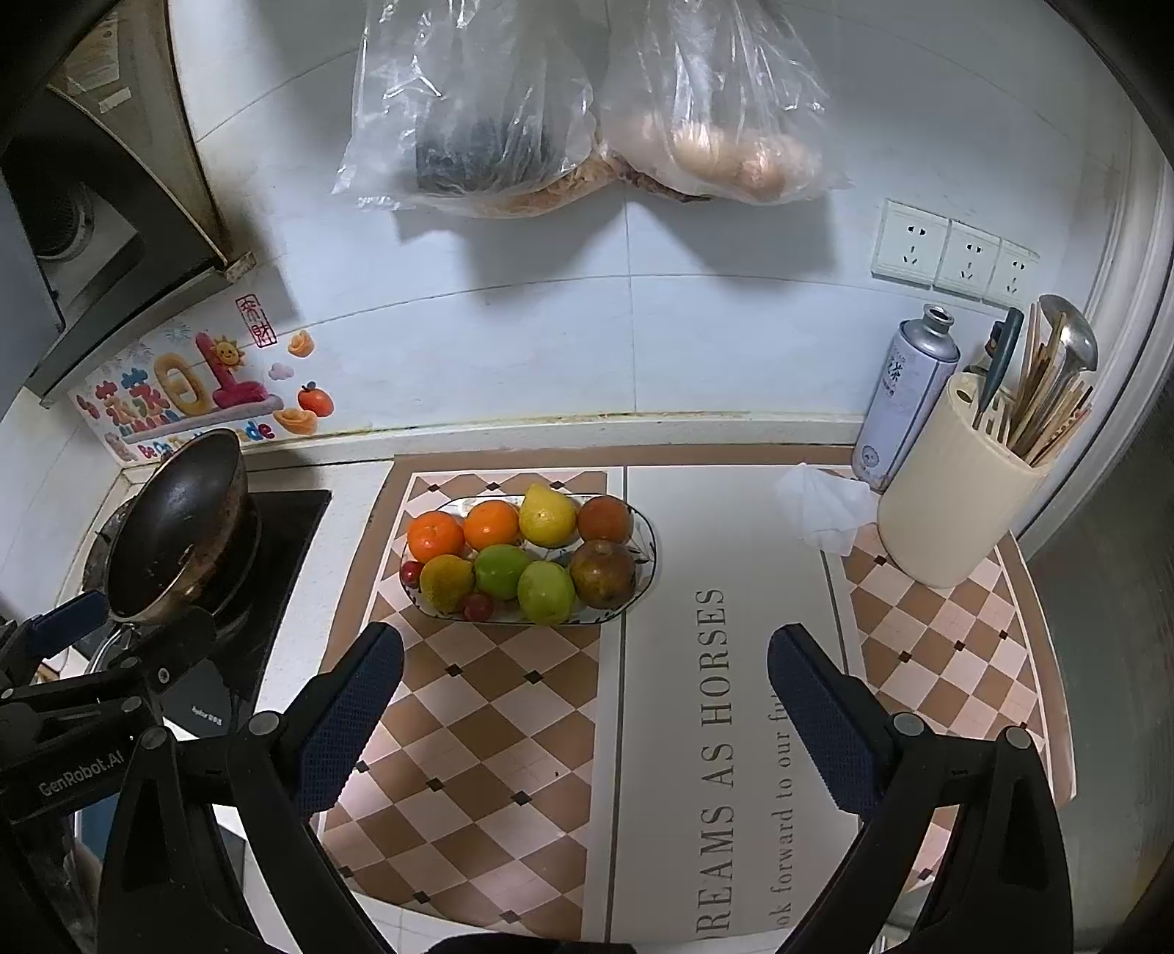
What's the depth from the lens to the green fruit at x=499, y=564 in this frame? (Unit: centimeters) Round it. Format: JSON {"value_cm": 42}
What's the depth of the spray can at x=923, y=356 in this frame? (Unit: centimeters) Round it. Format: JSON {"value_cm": 35}
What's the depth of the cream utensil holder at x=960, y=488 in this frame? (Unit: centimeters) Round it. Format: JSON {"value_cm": 32}
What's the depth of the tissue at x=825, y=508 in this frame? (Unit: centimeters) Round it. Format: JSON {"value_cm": 48}
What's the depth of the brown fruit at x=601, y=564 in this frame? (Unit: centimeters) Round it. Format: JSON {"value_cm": 40}
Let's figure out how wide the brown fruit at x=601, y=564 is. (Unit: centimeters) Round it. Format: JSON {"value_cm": 6}
